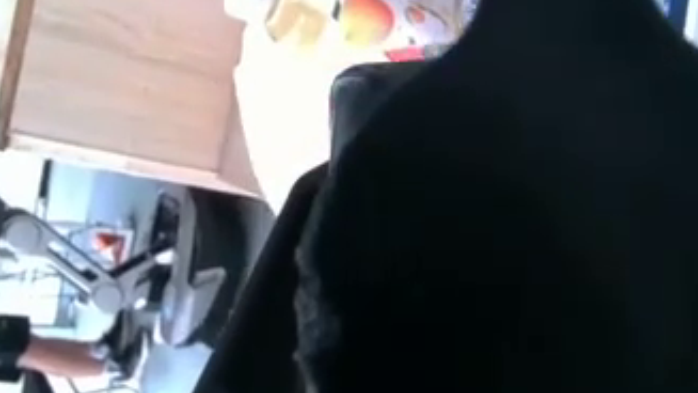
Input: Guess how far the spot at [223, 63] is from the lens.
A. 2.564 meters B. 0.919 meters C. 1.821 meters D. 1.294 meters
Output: B.
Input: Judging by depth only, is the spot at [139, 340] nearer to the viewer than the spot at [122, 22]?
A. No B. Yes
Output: A.
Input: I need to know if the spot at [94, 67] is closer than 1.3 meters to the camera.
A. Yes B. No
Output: A.
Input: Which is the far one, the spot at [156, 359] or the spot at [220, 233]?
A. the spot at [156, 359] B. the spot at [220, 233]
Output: A.
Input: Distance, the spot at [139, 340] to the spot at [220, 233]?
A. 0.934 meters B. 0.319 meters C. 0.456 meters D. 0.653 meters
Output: A.
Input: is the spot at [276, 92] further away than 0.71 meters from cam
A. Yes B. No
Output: B.
